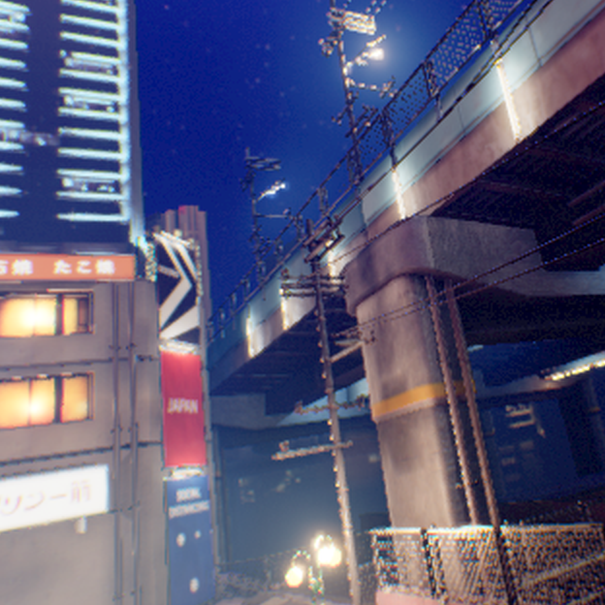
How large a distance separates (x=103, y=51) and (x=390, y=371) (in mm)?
53487

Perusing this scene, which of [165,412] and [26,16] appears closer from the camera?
[165,412]

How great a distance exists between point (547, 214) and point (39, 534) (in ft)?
60.2

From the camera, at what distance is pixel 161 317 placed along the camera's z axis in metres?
25.6

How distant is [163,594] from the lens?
75.1ft

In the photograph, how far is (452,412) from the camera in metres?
14.5

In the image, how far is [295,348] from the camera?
99.7 ft

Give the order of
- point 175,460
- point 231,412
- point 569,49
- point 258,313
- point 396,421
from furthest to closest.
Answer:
point 231,412 → point 258,313 → point 175,460 → point 396,421 → point 569,49

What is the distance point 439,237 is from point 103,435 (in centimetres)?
1408

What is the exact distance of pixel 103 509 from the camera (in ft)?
74.1

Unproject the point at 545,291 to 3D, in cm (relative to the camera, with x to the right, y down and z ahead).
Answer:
(673, -31, 1615)

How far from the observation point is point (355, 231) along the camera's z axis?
1976cm

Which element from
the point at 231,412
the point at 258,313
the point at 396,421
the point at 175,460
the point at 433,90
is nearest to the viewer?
the point at 433,90

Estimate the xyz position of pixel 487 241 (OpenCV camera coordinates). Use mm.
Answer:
(5035, -1677, 15978)

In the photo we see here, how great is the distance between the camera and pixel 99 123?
57.1 m

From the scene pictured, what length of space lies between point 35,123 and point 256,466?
4868 cm

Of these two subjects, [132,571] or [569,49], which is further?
[132,571]

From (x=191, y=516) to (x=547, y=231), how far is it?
1665 cm

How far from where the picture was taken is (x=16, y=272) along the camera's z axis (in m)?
23.9

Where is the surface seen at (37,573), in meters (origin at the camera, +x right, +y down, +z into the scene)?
(-7.61, 7.97, 21.82)

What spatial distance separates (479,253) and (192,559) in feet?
51.8

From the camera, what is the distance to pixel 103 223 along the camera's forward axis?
54.7 m

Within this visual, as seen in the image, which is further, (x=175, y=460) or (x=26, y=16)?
(x=26, y=16)
